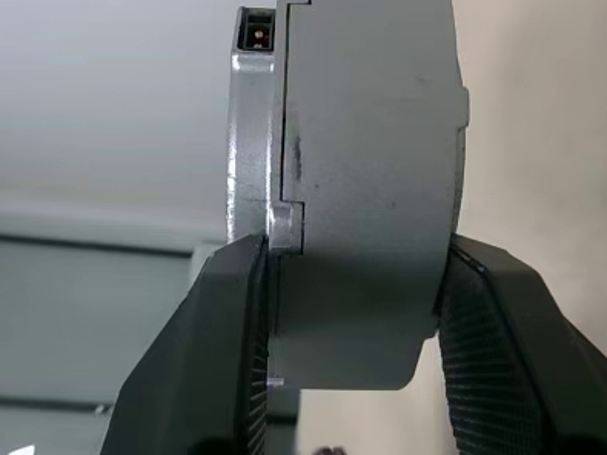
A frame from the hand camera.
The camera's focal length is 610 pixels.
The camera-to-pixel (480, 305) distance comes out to 7.7cm.
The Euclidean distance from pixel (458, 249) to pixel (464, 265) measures 0.5cm.
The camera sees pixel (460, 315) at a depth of 8.5cm.
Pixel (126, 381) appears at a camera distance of 6.8cm.
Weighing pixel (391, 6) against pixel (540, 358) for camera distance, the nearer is pixel (540, 358).
